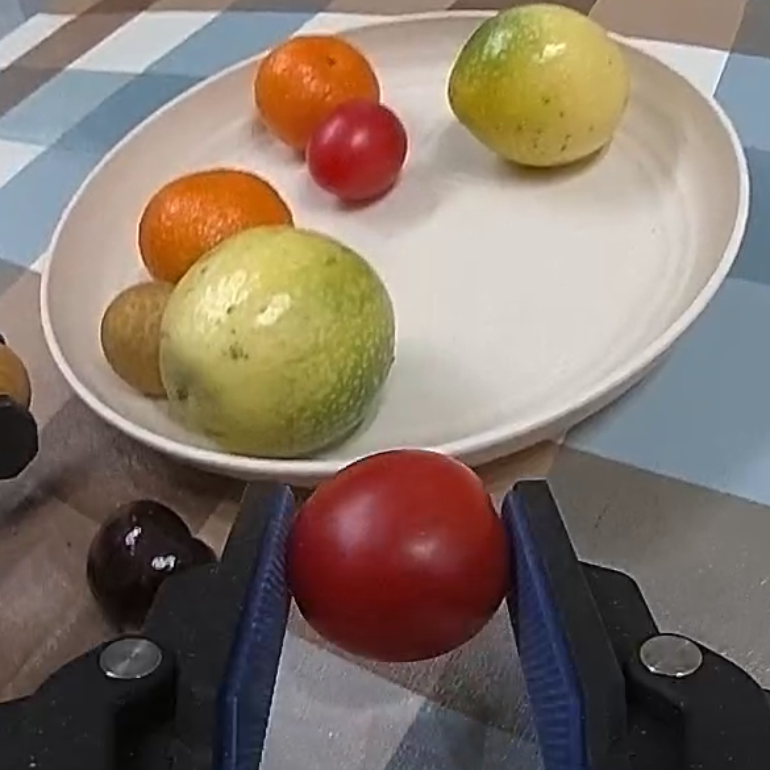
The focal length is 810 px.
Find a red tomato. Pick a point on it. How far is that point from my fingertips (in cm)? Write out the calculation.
Where the fingertips would meet: pixel (403, 531), depth ≈ 12.9 cm
Red tomato: pixel (398, 554), depth ≈ 10.8 cm
Forward = object depth - fingertip depth = 10.8 - 12.9 = -2.1 cm
Right of the fingertips ≈ -0.1 cm
Down from the fingertips ≈ -0.3 cm
Distance = √(forward² + right² + down²) = √((-2.1)² + (-0.1)² + (-0.3)²) = 2.1 cm
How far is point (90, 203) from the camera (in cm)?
26.9
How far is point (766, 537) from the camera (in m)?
0.17
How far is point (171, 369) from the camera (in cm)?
17.8
